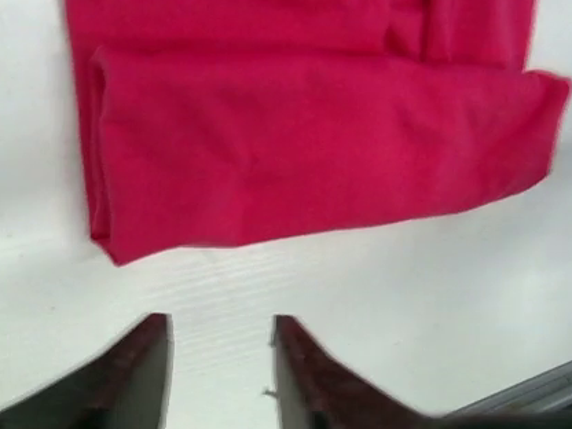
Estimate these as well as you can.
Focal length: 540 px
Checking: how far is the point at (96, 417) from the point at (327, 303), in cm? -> ~20.9 cm
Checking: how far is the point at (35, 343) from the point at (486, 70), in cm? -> ~22.7 cm
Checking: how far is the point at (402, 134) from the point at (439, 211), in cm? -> ~4.6 cm
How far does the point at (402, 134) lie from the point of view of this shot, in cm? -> ~23.9 cm
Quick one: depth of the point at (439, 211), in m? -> ~0.262 m
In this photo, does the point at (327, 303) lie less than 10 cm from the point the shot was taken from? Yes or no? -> no
